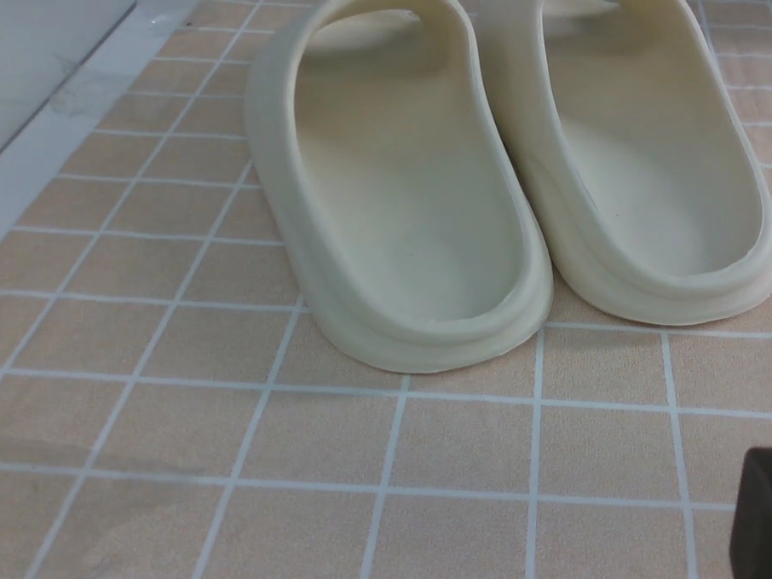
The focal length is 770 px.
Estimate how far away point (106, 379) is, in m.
0.286
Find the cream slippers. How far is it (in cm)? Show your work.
Position in the image: (503, 171)
Opposite edges: (278, 223), (503, 148)
Apparent span = √((503 − 278)² + (223 − 148)²) = 237 px
Actual span ≈ 9.6 cm
Depth = focal length × actual span ÷ apparent span = 770 × 9.6 ÷ 237 = 31.2 cm
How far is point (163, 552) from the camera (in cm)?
23.4
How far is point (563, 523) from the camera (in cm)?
24.1
